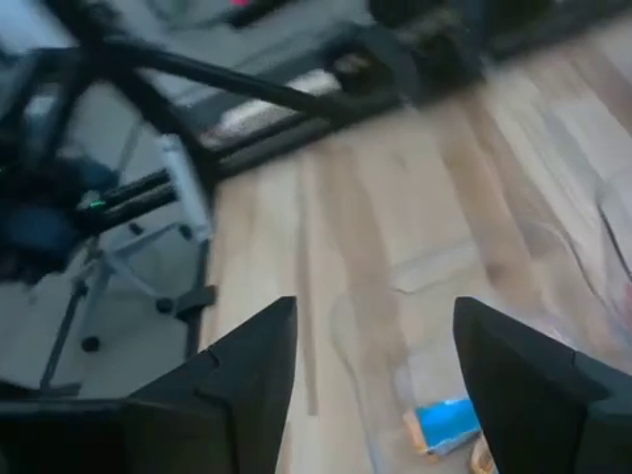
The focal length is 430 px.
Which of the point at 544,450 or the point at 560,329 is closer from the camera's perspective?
the point at 544,450

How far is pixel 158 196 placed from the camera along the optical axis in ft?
2.27

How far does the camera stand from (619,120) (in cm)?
41.7

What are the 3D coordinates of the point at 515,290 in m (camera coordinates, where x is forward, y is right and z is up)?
(0.365, 0.176, -0.047)

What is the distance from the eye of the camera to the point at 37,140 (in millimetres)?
649

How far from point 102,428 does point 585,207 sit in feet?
1.44

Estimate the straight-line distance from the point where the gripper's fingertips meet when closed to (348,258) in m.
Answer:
0.36

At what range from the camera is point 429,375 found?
1.168 feet

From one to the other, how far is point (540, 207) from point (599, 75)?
19.2 cm

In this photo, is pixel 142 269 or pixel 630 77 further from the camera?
pixel 142 269

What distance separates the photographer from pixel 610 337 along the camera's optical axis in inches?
12.27

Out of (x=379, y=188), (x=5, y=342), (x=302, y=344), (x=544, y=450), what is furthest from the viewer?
(x=5, y=342)

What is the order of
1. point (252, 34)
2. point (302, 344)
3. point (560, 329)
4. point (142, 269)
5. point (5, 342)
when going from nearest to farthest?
point (560, 329) → point (302, 344) → point (142, 269) → point (252, 34) → point (5, 342)

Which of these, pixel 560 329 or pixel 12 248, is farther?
pixel 12 248

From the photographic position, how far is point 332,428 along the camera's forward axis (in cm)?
36.7

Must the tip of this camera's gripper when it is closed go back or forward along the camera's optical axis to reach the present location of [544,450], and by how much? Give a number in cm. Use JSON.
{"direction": "back", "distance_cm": 4.3}

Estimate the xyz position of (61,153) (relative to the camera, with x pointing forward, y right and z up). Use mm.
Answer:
(678, -395, 130)

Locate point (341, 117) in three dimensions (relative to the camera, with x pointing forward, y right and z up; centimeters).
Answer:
(58.7, 3.6, 16.4)

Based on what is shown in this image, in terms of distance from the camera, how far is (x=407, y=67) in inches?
14.30

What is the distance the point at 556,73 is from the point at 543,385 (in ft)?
1.77

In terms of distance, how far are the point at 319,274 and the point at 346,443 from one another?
7.00 inches

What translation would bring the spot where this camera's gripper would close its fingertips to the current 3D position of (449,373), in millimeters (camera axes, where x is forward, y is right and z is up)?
(242, 96, -95)

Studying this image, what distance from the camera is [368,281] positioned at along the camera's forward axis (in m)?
0.44

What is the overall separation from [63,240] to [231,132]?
1.021 feet

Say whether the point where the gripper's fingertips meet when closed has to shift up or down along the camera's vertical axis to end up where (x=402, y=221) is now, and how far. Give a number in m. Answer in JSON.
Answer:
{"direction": "up", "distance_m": 0.036}

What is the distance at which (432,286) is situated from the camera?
40.3cm

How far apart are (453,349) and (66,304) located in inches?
77.23
